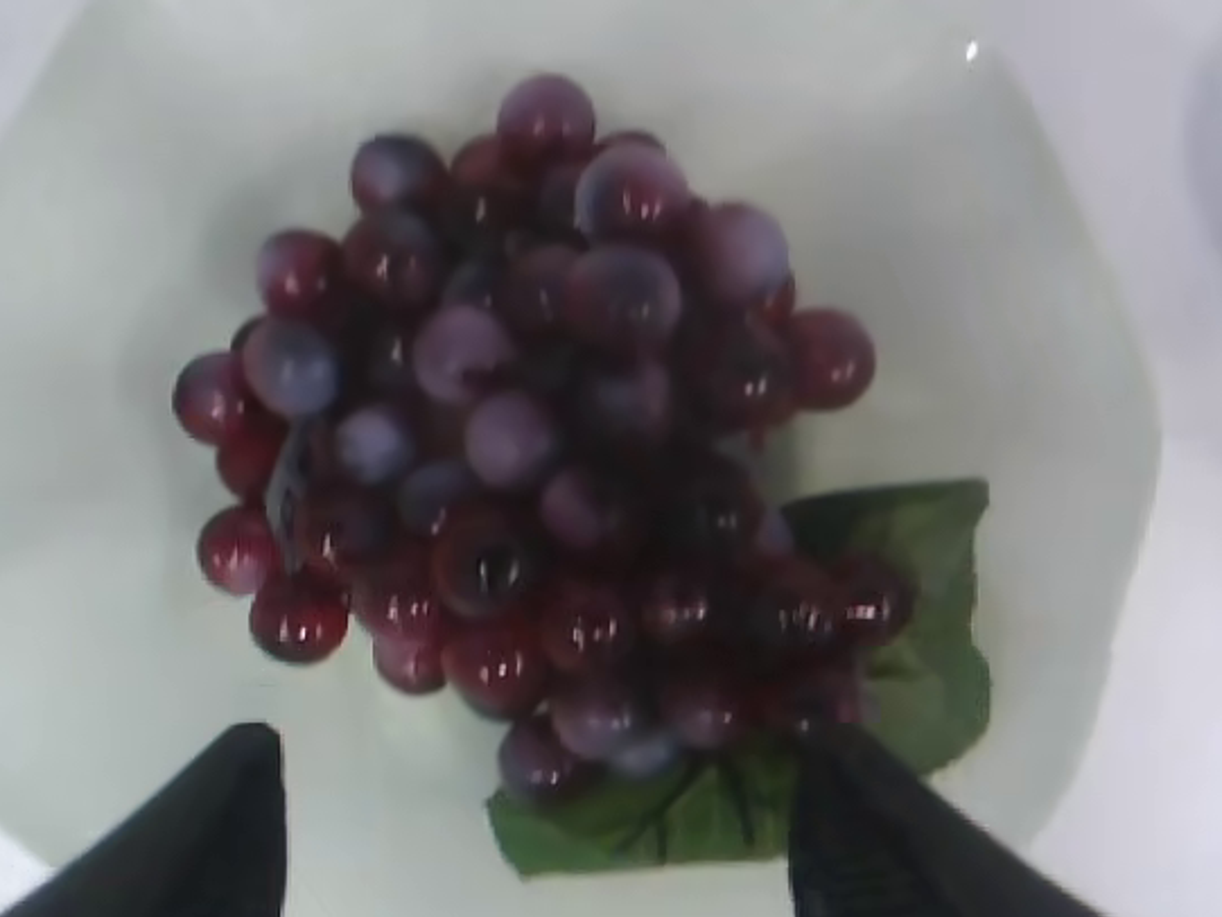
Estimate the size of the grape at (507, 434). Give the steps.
True span ≈ 1.6 cm
Edge pixels: (484, 400), (537, 479)
Span in pixels = sqrt((537 - 484)^2 + (479 - 400)^2) = 95 px
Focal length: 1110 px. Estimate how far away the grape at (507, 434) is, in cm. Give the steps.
Distance = focal length * true span / span in pixels = 1110 * 1.6 / 95 = 18.7 cm
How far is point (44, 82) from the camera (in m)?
0.178
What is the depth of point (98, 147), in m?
0.188
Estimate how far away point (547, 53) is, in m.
0.210
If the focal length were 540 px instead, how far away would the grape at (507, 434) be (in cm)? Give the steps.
Distance = focal length * true span / span in pixels = 540 * 1.6 / 95 = 9.1 cm
